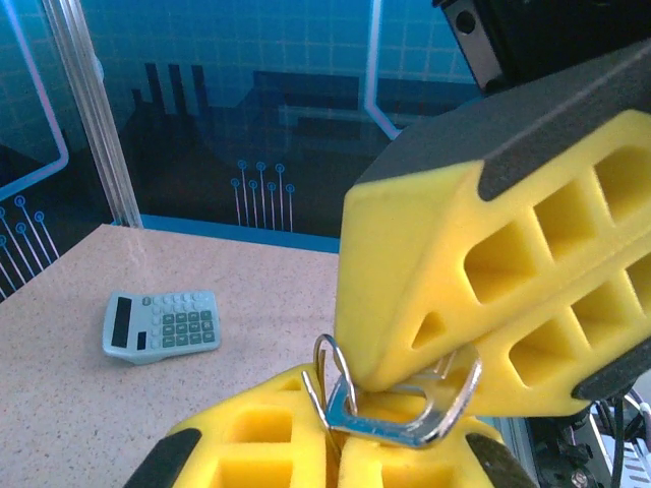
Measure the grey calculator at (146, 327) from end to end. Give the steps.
Real size ≈ 14.6 cm
Edge pixels: (103, 328), (218, 327)
Size in pixels = √((218 - 103)² + (328 - 327)²) = 115 px
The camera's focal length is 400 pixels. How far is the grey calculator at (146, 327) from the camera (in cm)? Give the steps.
Depth = focal length × real size / size in pixels = 400 × 14.6 / 115 = 50.8 cm
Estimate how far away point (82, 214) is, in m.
0.748
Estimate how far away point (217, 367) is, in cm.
51.1
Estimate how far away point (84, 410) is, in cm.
45.9
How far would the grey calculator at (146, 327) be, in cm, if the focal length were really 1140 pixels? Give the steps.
Depth = focal length × real size / size in pixels = 1140 × 14.6 / 115 = 144.7 cm
